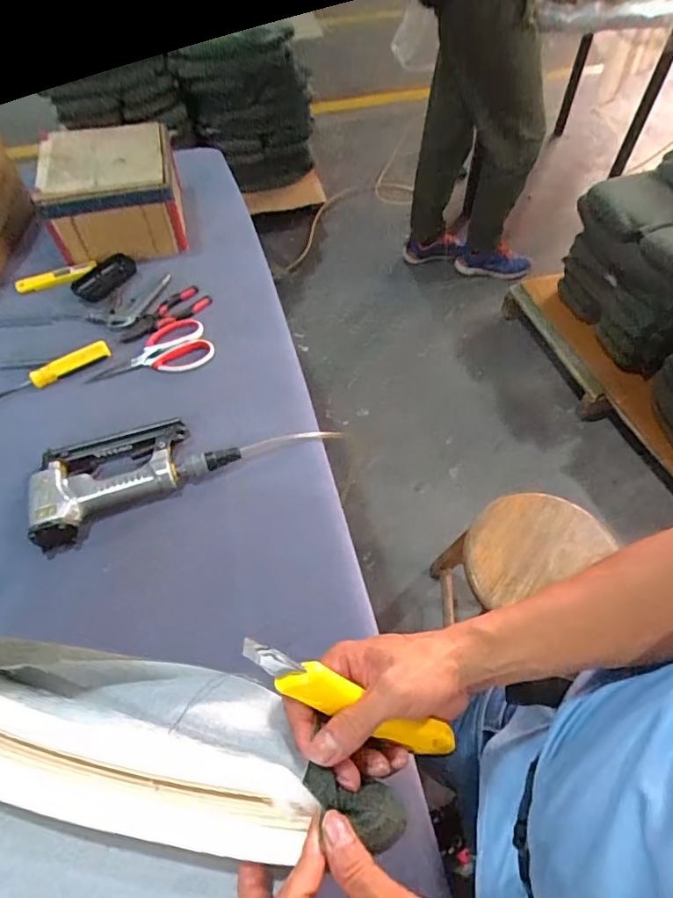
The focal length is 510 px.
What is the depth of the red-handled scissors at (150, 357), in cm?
76.7
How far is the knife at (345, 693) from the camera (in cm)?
32.8
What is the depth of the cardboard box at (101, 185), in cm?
91.5
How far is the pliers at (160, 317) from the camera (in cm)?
82.0
